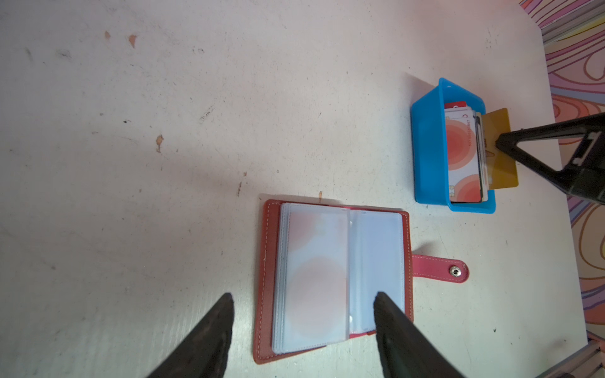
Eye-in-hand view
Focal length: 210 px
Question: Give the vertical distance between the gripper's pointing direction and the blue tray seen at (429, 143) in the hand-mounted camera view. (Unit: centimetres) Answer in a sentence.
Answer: The up/down offset of the blue tray from the tool axis, in the gripper's frame, is 2.4 cm up.

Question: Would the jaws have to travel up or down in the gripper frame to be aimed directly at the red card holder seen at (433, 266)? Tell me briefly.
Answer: Go down.

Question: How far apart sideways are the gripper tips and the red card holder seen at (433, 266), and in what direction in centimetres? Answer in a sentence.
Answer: Compared with the fingertips, the red card holder sits off to the side by 13.5 cm to the right.

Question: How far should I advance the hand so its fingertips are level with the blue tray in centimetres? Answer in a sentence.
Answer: Measured along the approach axis, the fingertips are short of the blue tray by 15.6 cm.

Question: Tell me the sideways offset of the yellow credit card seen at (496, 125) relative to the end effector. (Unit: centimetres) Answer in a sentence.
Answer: The horizontal offset in the image from the tool tip to the yellow credit card is 22.1 cm to the right.

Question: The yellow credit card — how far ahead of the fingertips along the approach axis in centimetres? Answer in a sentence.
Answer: To be level with the yellow credit card, the gripper must still advance 18.0 cm.

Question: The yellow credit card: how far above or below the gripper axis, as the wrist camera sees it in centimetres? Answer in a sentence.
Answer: According to the wrist camera, the yellow credit card sits relative to the claw's center line at 3.7 cm up.

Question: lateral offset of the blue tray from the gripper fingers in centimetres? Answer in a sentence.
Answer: The horizontal offset in the image from the tool tip to the blue tray is 13.5 cm to the right.

